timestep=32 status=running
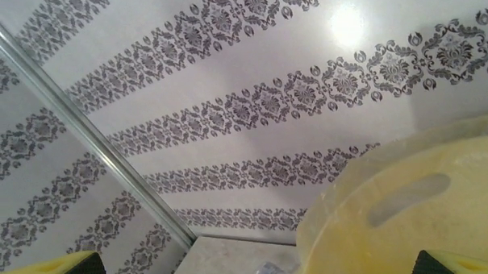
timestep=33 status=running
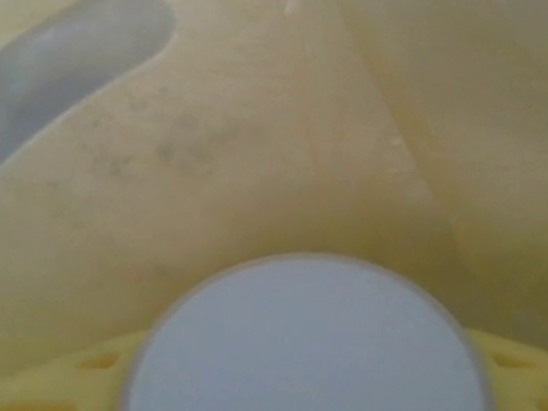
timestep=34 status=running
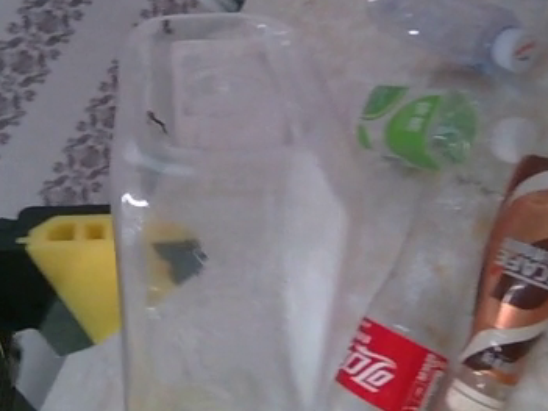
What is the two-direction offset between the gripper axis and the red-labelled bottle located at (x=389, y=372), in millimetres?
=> right by 53, down by 227
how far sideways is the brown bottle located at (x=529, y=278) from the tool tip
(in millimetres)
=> right by 132
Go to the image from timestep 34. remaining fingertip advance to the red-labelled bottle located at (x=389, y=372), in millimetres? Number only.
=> 205
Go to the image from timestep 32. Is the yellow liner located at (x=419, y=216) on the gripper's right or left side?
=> right
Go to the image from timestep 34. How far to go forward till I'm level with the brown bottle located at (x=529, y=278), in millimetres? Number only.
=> 212
